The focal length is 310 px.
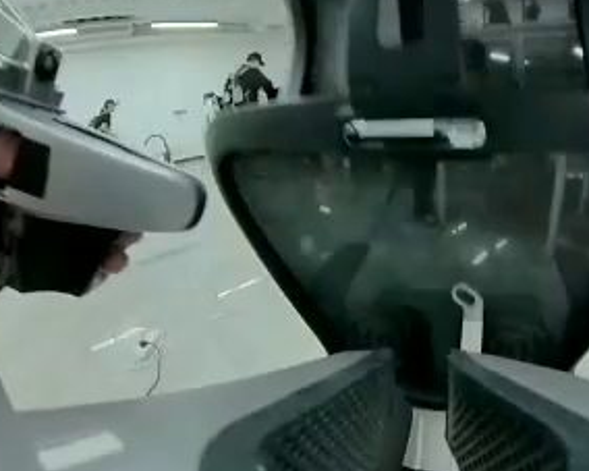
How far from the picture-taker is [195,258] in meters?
3.107

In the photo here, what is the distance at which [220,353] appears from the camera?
182.1cm

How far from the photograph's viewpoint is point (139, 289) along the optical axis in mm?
2721

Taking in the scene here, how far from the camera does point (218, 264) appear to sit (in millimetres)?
2887

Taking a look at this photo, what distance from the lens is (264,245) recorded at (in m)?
0.403

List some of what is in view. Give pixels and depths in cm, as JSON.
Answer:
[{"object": "broom handle", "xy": [471, 322], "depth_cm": 31.0}]
